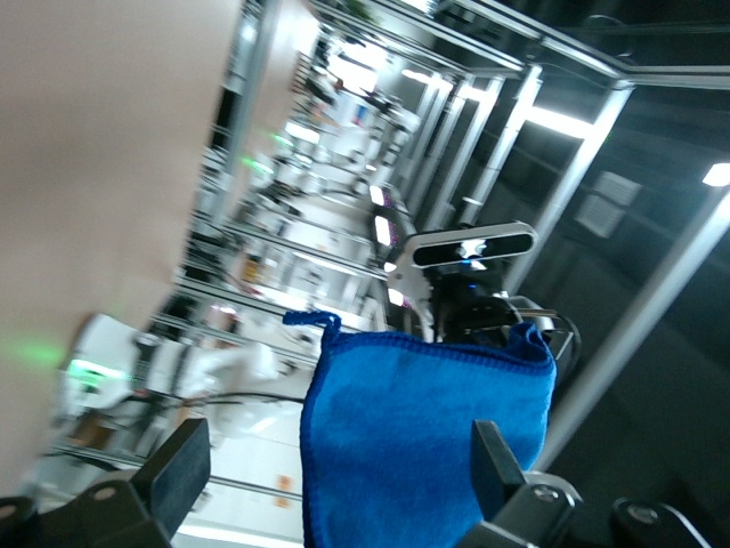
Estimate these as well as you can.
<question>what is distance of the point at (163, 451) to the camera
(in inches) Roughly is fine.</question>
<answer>5 inches.</answer>
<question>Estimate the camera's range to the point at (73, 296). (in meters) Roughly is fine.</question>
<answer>0.80 meters.</answer>
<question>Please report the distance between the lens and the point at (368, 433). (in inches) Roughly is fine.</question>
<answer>8 inches.</answer>
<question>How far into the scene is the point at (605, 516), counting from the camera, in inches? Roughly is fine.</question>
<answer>4 inches.</answer>
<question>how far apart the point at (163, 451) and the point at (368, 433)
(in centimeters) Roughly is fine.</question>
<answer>10 centimeters.</answer>
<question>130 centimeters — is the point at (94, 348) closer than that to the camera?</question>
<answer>Yes.</answer>
